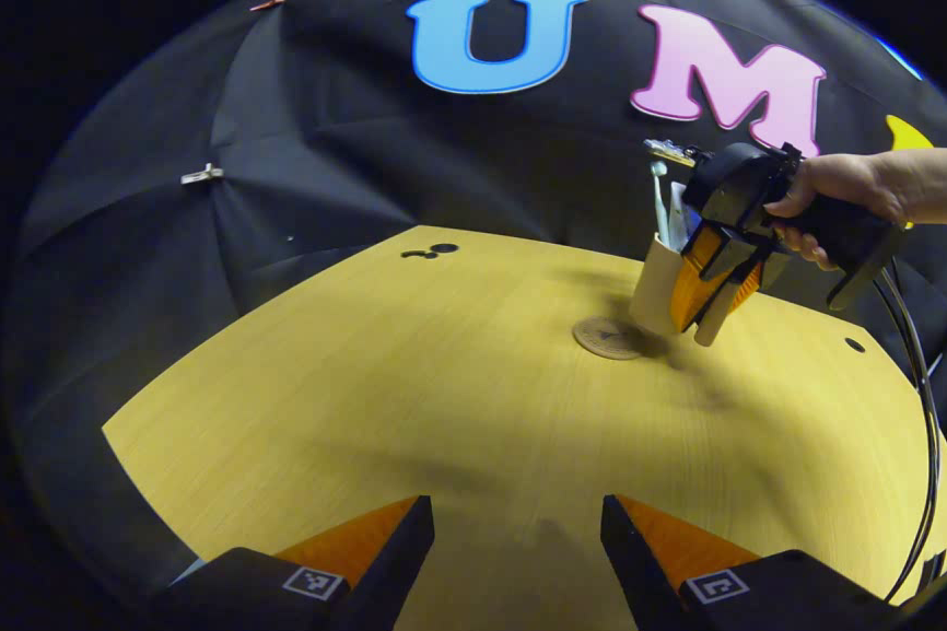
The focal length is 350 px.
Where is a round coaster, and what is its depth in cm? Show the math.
Pixel: (607, 337)
Endpoints: (573, 327), (639, 348)
Span in the image = sqrt((639 - 573)^2 + (348 - 327)^2) = 69 px
Real span: about 8.2 cm
Depth = focal length * real span / span in the image = 350 * 8.2 / 69 = 41.6 cm
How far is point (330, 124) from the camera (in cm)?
48.2
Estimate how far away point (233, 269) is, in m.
0.529
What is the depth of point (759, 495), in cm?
21.2
